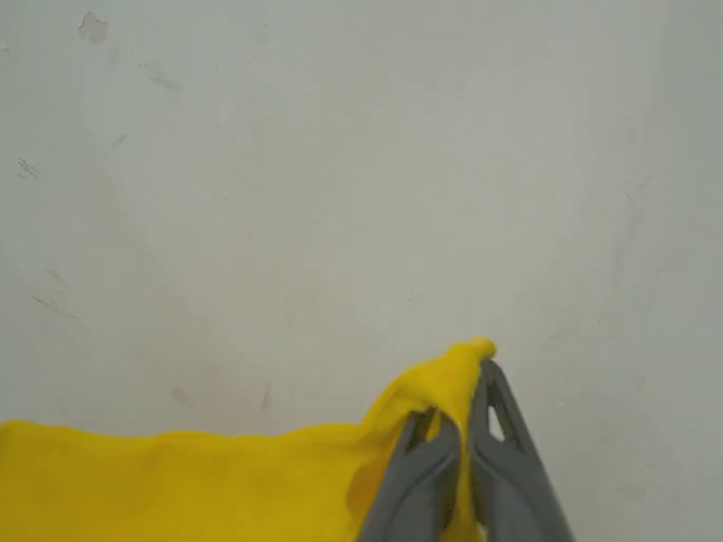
So how far away from us is the spot at pixel (230, 318) in this picture?
About 393 millimetres

How far does the spot at pixel (421, 190) lie from the point of view of this shot?
About 342 millimetres

Let me know the depth of the spot at pixel (399, 118).
About 333 millimetres

what is distance between the spot at pixel (230, 318) and the spot at pixel (421, 190)
About 165 millimetres

How much distance separates the camera from the spot at pixel (597, 150)?
About 314 millimetres

Give me the direct distance from the spot at pixel (476, 191) to the spot at pixel (571, 221).
About 66 millimetres

